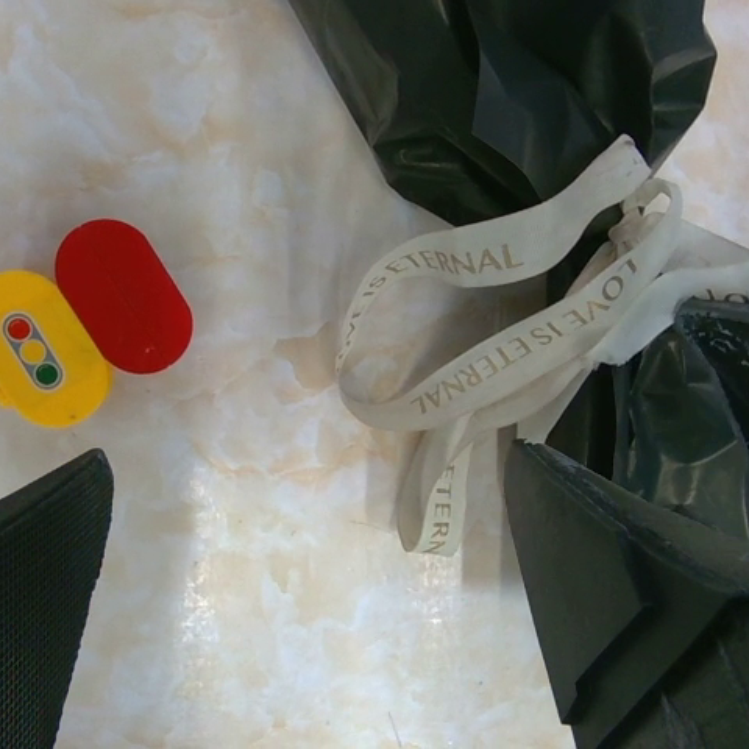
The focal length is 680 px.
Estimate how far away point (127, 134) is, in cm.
28.8
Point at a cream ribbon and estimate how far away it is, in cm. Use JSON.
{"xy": [662, 264], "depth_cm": 25.0}
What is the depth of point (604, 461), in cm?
30.4
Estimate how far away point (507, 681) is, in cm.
34.3
